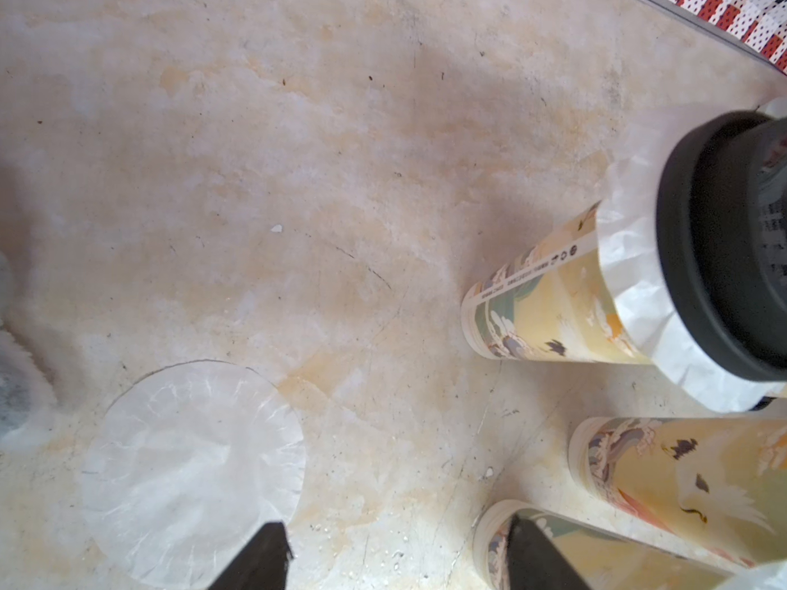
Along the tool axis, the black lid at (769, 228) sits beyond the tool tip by 50 millimetres.
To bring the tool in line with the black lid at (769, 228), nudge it right.
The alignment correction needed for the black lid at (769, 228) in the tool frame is 111 millimetres to the right and 62 millimetres up.
